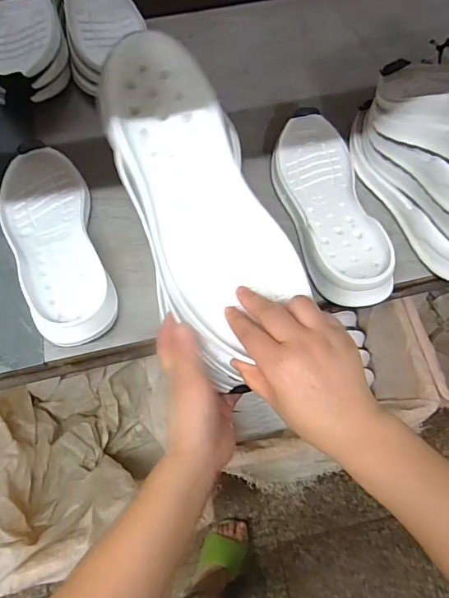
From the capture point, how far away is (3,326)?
519mm

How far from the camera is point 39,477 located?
1033 mm

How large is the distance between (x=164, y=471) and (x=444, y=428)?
126.1 centimetres

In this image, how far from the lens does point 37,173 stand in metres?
0.604

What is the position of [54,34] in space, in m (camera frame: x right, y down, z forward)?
(-0.252, -0.392, 0.682)

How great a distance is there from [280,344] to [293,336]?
1.1cm

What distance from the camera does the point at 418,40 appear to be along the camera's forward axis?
0.742 metres

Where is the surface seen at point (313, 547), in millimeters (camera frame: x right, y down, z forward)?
(240, 668, 1236)

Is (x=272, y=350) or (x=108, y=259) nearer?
(x=272, y=350)

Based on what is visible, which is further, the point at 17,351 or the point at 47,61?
the point at 47,61

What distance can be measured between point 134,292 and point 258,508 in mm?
962

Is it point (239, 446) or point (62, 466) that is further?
point (62, 466)

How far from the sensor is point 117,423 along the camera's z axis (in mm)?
1144

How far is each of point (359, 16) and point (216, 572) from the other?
3.941 feet

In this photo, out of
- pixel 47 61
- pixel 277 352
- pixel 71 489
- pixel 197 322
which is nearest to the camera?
pixel 277 352

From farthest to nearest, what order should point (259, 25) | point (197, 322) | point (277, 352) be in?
point (259, 25) > point (197, 322) > point (277, 352)

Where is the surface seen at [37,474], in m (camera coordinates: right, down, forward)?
(-0.418, 0.392, 1.029)

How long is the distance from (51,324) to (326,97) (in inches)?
20.51

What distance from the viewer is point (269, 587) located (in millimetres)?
1187

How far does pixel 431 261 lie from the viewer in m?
0.534

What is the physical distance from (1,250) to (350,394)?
1.500 ft

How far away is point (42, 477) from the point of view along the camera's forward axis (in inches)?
40.98

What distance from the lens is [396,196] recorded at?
571mm
